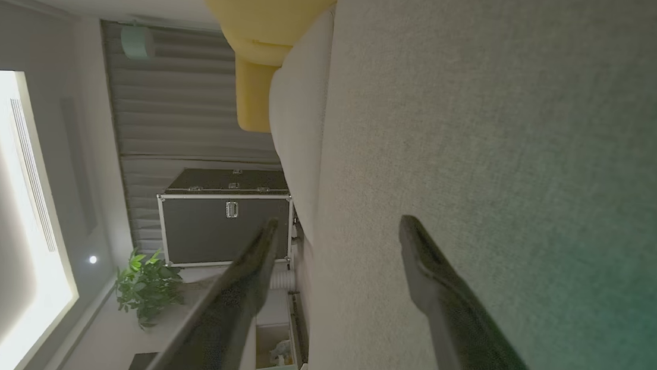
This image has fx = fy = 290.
<question>Tell me the distance from the viewpoint to the surface at (327, 259). Reply in plain English.</question>
<answer>The surface at (327, 259) lies at roughly 34 cm from the camera.</answer>
<question>From the camera's point of view, is the black case near (226, 223) more than 100 cm away? Answer yes or no.</question>
<answer>yes</answer>
<question>Of the surface at (294, 360) and the plant near (144, 286), which sits deeper in the scene? Reply in plain English.</question>
<answer>For the surface at (294, 360) versus the plant near (144, 286), the deeper object is the plant near (144, 286).</answer>
<question>Can you tell how far the surface at (219, 247) is from the camera? Reply in plain English.</question>
<answer>Relative to the camera, the surface at (219, 247) sits at a depth of 282 cm.</answer>
<question>The surface at (49, 222) vs the surface at (106, 163), which is nearer the lens? Reply in plain English.</question>
<answer>In the comparison between the surface at (49, 222) and the surface at (106, 163), the closer to the camera is the surface at (49, 222).</answer>
